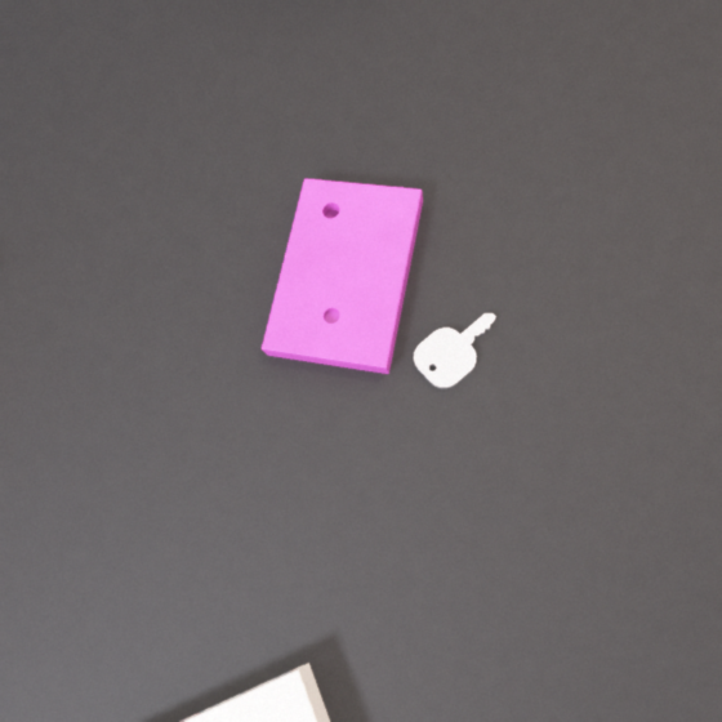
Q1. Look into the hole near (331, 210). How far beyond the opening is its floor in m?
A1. Roughly 0.008 m

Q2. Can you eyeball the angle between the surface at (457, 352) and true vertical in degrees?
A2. Roughly 90°

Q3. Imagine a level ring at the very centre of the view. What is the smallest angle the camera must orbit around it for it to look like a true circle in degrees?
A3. Roughly 19°

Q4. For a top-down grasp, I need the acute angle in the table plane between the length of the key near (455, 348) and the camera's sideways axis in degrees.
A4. Roughly 40°

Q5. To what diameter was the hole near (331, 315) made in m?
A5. Roughly 0.008 m

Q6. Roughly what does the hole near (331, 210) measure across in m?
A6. Roughly 0.009 m

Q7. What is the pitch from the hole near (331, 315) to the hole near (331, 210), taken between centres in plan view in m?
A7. Roughly 0.058 m

